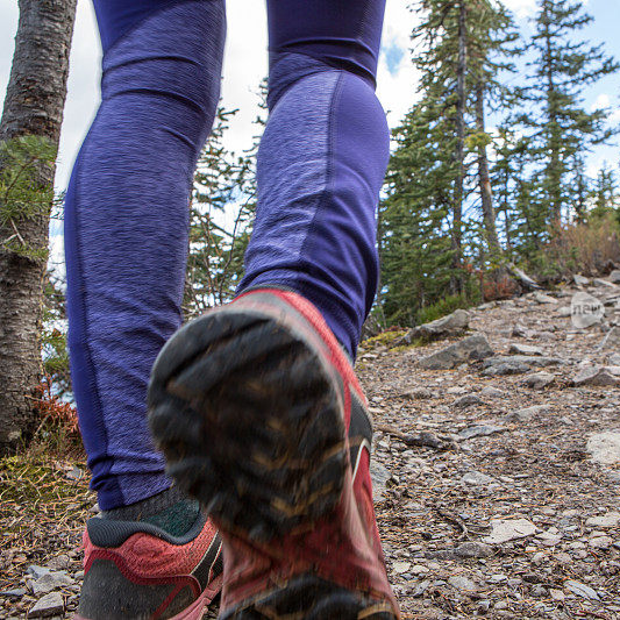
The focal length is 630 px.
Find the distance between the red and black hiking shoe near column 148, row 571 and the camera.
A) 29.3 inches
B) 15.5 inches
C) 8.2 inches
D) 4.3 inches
B
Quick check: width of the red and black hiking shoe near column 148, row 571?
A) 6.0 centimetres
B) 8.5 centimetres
B
